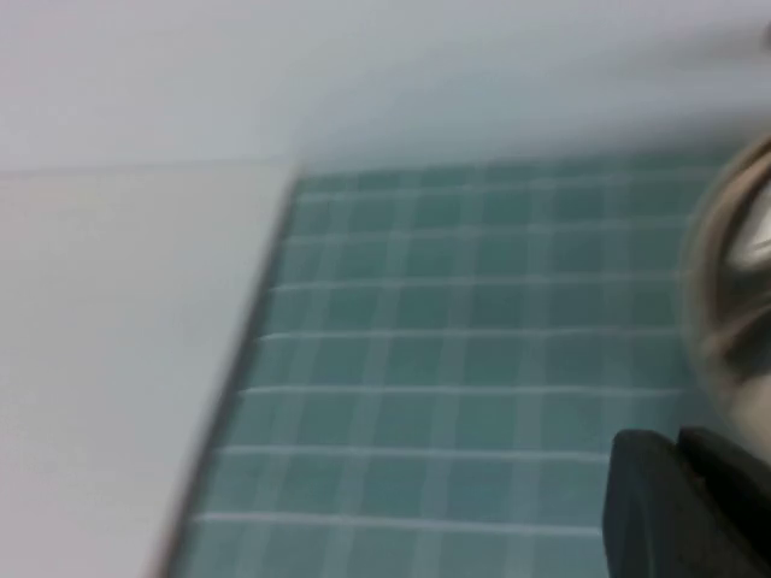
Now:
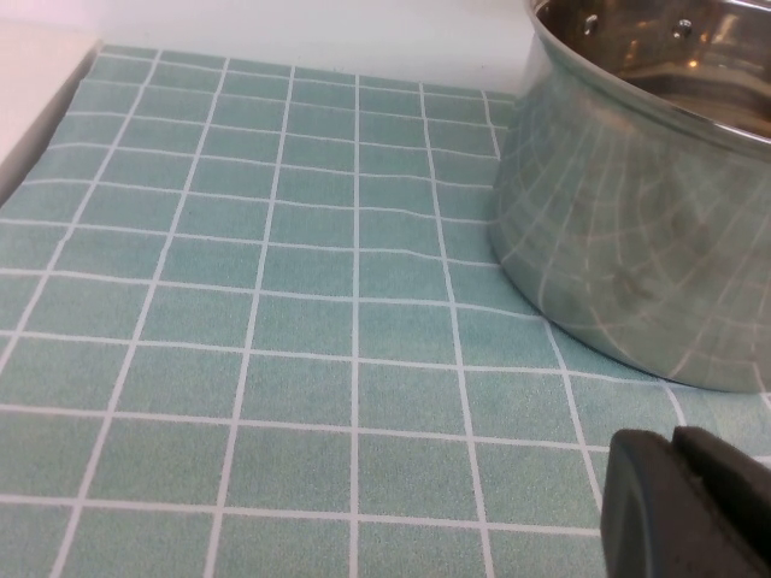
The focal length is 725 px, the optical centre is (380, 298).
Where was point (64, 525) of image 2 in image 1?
out of view
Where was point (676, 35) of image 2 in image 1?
out of view
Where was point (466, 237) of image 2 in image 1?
hidden
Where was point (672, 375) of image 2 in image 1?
out of view
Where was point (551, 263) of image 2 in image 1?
hidden
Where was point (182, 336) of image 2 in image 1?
out of view
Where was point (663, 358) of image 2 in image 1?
out of view
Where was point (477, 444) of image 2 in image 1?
out of view
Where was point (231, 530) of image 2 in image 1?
out of view
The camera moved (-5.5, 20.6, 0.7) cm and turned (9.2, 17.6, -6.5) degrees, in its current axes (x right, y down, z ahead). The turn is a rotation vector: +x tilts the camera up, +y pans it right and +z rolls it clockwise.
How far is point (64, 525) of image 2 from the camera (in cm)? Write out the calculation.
Same point in image 1: out of view, so can't triangulate
Depth ≈ 25.9 cm
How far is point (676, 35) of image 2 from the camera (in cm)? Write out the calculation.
Same point in image 1: out of view, so can't triangulate
Depth ≈ 45.8 cm
